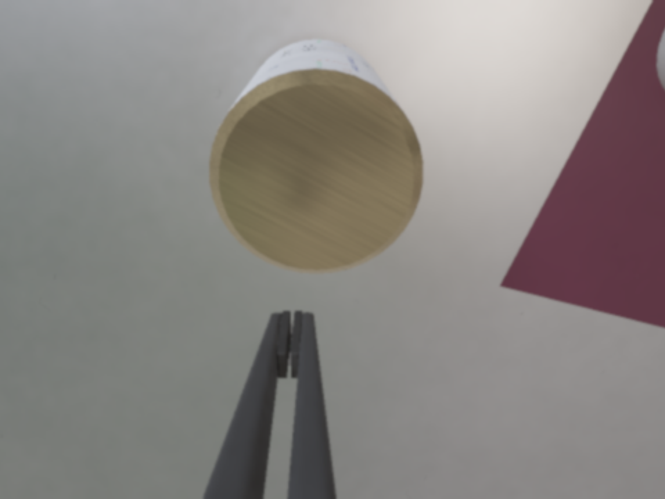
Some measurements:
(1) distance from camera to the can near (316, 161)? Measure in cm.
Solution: 16.3 cm
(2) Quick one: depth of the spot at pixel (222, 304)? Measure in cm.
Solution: 31.9 cm
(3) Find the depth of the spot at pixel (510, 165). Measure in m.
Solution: 0.281 m
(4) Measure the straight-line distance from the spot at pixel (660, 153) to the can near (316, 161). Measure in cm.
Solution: 22.2 cm
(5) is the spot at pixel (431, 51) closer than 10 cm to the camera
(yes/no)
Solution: no
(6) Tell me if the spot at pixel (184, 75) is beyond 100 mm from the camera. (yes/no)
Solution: yes
